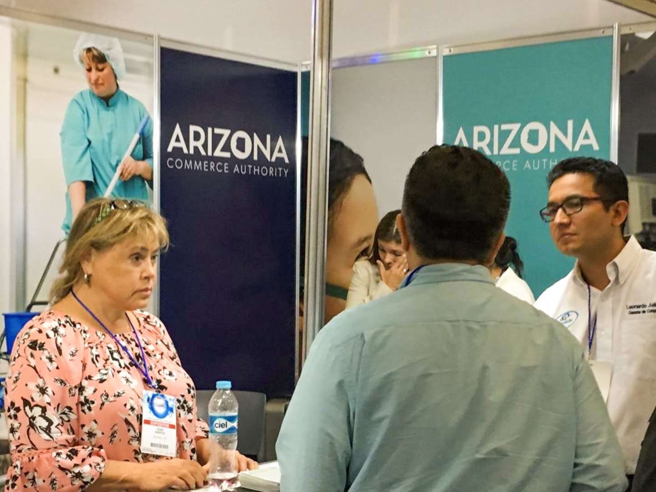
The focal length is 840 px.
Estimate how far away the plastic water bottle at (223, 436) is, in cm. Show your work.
Opposite edges: (222, 380), (223, 491)
Physical span ≈ 29.9 cm
Apparent span = √((223 - 222)² + (491 - 380)²) = 111 px
Depth = focal length · physical span / apparent span = 840 · 29.9 / 111 = 226.3 cm
